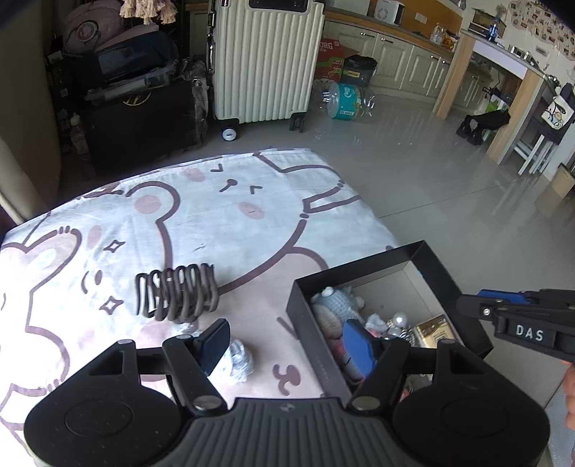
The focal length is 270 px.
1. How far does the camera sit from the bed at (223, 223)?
approx. 39.2 cm
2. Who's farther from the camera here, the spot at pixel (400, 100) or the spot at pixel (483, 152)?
the spot at pixel (400, 100)
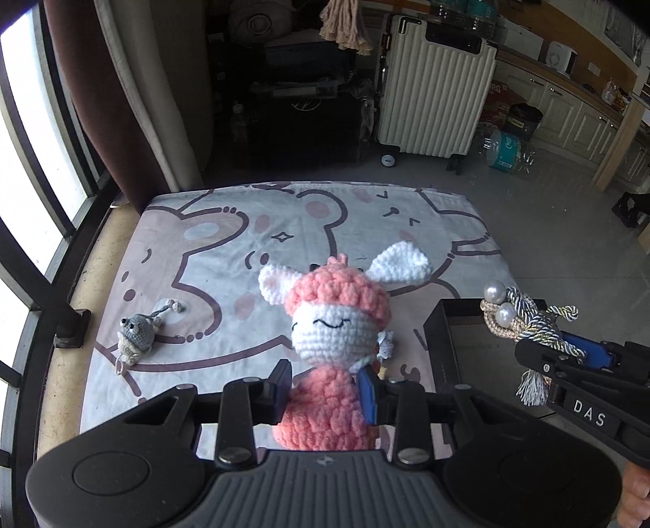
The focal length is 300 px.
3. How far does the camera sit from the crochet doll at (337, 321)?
approx. 13.0 cm
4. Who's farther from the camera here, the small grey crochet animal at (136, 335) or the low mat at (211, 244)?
the low mat
